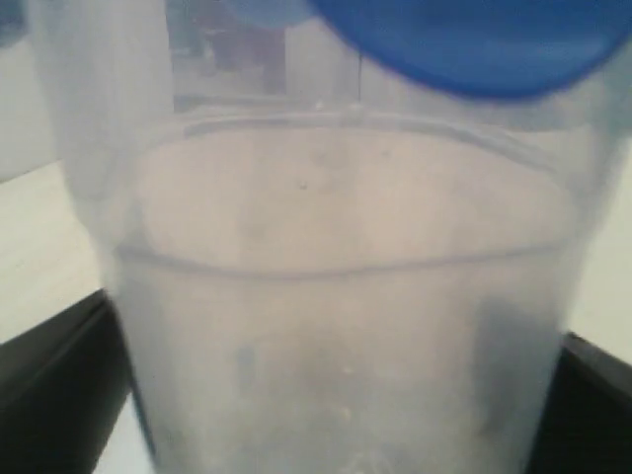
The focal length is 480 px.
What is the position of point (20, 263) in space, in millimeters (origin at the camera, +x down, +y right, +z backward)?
(30, -180, -301)

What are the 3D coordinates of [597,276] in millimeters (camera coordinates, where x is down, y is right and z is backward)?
(36, 165, -286)

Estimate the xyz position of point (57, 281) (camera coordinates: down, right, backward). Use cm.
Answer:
(3.8, -14.6, -28.0)

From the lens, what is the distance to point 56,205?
38.3 cm

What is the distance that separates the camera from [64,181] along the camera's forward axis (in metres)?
0.431

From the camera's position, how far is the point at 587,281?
0.922 ft

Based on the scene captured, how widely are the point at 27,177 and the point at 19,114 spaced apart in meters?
0.062

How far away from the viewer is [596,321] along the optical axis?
0.809 feet

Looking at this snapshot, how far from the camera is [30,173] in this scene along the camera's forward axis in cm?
45.8

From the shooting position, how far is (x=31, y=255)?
31.0cm

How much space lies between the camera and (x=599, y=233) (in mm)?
337

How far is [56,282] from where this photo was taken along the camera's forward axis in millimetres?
279

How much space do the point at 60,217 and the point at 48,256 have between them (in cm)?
6.3

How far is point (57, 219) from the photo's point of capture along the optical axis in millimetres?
359
